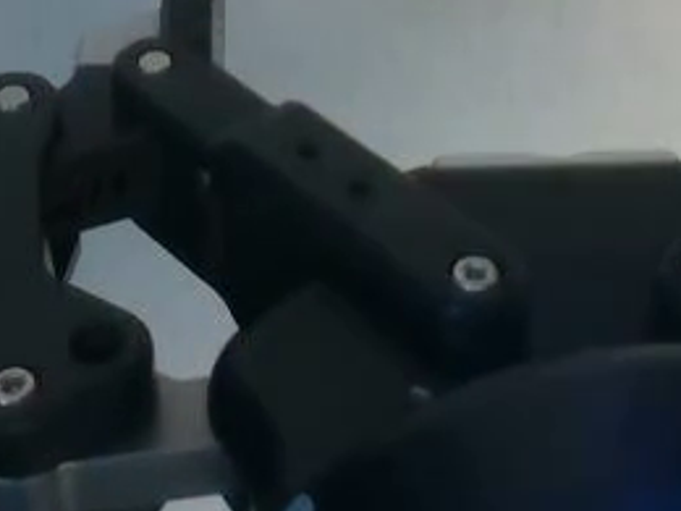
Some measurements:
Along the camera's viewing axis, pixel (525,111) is 39.9 cm out.
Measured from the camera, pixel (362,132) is 40.7 cm away.
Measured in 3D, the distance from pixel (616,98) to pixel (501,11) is 4.0 cm.
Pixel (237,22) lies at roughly 38.1 cm from the camera.
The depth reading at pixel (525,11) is 37.5 cm.
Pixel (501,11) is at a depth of 37.5 cm.
